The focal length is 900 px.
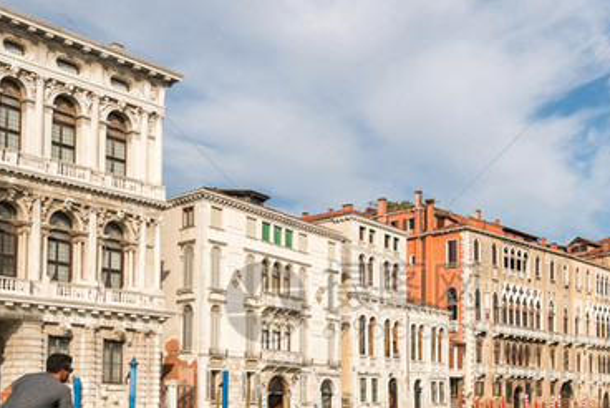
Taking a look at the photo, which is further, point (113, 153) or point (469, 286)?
point (469, 286)

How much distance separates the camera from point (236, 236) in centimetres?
3281

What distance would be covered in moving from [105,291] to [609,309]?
1606 inches

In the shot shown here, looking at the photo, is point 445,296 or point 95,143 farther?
point 445,296

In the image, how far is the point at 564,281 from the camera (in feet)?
178

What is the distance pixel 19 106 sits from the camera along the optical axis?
26605 mm

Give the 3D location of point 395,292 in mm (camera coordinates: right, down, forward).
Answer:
(4226, 4158, 41724)

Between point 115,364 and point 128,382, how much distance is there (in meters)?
0.69

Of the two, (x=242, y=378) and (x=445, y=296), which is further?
(x=445, y=296)

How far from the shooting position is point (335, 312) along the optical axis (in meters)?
37.7

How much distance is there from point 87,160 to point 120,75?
308cm

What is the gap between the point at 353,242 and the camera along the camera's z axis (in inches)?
1558

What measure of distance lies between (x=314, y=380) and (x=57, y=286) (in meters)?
13.2

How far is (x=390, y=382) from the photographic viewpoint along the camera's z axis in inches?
1597

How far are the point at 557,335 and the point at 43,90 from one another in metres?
35.7

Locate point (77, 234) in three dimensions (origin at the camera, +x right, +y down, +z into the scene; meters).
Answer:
(-6.68, 0.95, 27.00)

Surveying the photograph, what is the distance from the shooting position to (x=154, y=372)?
2808cm

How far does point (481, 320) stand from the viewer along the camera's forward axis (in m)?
46.8

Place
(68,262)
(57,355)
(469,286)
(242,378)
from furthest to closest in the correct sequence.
(469,286), (242,378), (68,262), (57,355)

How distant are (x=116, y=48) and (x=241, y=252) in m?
8.45

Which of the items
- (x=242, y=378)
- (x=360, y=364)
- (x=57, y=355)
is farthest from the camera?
(x=360, y=364)

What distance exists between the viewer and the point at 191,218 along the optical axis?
32.1m

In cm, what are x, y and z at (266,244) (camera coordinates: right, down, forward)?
(-144, 157, 3410)
